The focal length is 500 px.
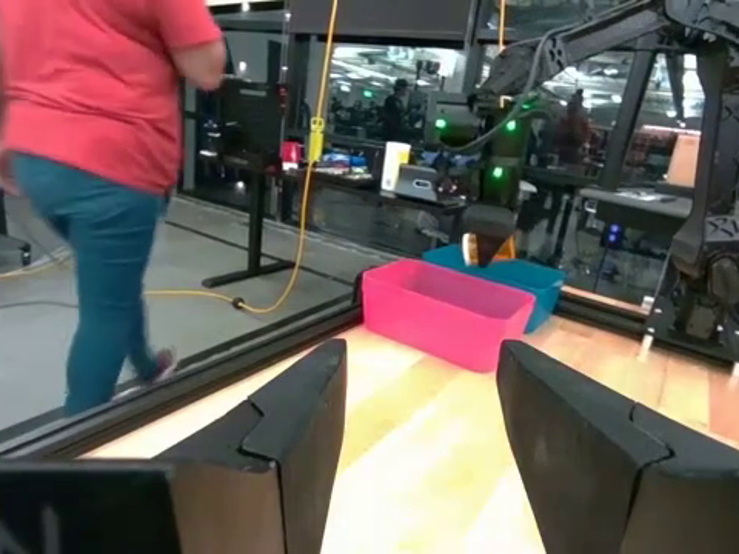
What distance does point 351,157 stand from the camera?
2684 mm

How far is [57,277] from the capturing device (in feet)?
8.368

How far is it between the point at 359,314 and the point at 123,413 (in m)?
0.307

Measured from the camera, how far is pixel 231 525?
4.9 cm

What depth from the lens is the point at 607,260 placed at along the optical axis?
3245mm

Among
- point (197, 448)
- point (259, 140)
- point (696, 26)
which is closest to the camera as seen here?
point (197, 448)

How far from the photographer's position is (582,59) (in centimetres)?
59.2

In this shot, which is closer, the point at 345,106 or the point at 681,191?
the point at 681,191

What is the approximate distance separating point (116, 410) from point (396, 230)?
131.31 inches

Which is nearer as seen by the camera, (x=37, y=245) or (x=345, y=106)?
(x=37, y=245)

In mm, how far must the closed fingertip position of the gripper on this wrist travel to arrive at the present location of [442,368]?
442

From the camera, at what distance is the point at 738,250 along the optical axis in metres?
0.622

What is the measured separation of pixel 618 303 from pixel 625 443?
80.1 cm

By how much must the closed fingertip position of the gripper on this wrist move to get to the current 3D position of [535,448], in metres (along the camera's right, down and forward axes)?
(0.016, 0.009, -0.025)

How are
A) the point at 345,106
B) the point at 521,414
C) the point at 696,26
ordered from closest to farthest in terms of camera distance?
1. the point at 521,414
2. the point at 696,26
3. the point at 345,106

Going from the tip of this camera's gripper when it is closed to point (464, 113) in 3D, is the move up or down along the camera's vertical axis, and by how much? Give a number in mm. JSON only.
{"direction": "up", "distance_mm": 226}

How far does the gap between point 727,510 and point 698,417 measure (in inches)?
22.25

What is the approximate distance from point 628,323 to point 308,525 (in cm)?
72.2

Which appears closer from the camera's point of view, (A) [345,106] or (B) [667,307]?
(B) [667,307]

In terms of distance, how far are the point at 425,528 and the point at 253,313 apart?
2.337 metres

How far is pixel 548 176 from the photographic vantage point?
3.301 m

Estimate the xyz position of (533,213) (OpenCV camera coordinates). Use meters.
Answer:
(1.127, -0.439, 3.405)

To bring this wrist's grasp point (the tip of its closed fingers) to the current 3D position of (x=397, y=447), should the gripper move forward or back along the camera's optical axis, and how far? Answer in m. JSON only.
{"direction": "forward", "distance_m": 0.292}

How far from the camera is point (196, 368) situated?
17.37 inches

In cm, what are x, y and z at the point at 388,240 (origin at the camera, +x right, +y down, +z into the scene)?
(14.4, -26.8, 370.9)

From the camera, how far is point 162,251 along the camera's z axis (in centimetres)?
324.0

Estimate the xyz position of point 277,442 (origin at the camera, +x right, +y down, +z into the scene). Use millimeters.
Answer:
(-12, 21, 64)
